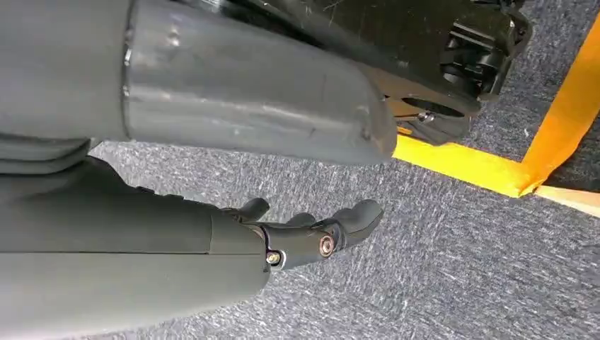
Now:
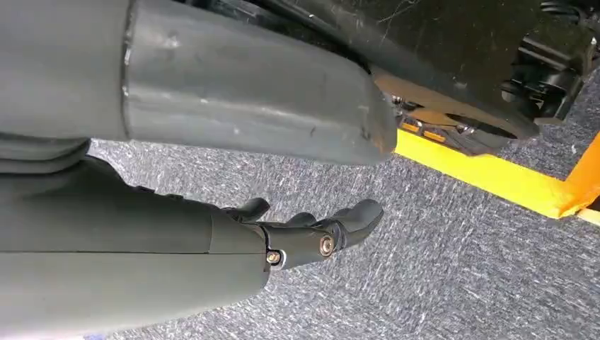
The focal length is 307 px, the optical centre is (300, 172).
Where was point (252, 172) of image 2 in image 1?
[231, 178]
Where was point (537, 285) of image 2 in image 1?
[505, 261]
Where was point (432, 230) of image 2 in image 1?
[407, 219]
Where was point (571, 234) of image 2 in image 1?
[531, 211]
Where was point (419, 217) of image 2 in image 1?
[394, 208]
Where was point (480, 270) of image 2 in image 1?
[454, 253]
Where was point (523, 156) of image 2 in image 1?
[484, 142]
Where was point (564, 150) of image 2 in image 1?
[519, 134]
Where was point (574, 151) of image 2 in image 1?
[527, 134]
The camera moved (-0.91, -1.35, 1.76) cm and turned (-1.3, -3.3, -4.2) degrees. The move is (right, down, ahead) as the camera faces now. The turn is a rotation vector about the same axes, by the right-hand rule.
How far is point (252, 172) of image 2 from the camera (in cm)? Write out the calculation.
Same point in image 1: (231, 178)
Lens distortion: small
Corrected for the turn = (231, 178) rotated by (1.3, 3.3, 4.2) degrees = (249, 167)
Parallax in y = 167 - 172 = -5 px, too small to triangulate
Depth by eye ≈ 79.8 cm
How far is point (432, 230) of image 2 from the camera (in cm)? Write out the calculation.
Same point in image 1: (407, 219)
Lens distortion: small
Corrected for the turn = (407, 219) rotated by (1.3, 3.3, 4.2) degrees = (423, 221)
Parallax in x = 423 - 432 = -9 px, too small to triangulate
Depth by eye ≈ 57.6 cm
